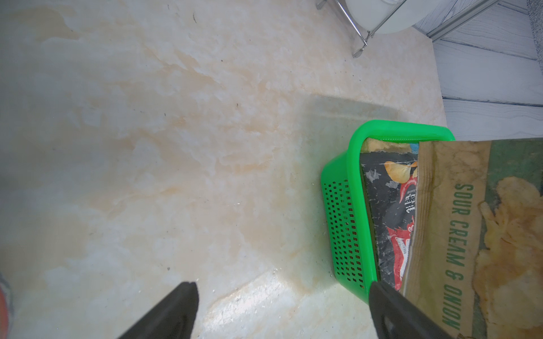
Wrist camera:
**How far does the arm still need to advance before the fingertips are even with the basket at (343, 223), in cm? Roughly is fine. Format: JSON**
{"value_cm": 14}

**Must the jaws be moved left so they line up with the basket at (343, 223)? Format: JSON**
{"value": false}

